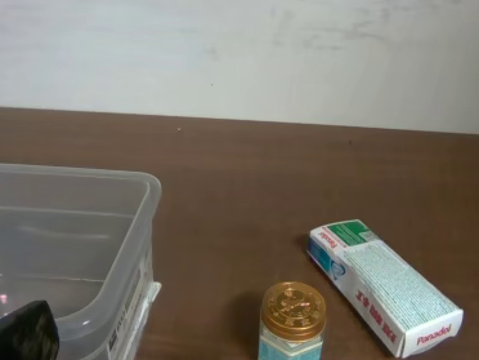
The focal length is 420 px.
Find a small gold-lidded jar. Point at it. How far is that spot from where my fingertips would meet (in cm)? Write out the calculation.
Where the fingertips would meet: at (255, 324), depth ≈ 9.5 cm
Small gold-lidded jar: at (292, 309), depth ≈ 25.0 cm
Forward = object depth − fingertip depth = 25.0 − 9.5 = 15.5 cm
Right of the fingertips ≈ 2.2 cm
Down from the fingertips ≈ 4.8 cm
Total distance = √(forward² + right² + down²) = √(15.5² + 2.2² + 4.8²) = 16.4 cm
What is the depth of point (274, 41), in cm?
56.7
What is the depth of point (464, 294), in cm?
33.9
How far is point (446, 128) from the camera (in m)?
0.62
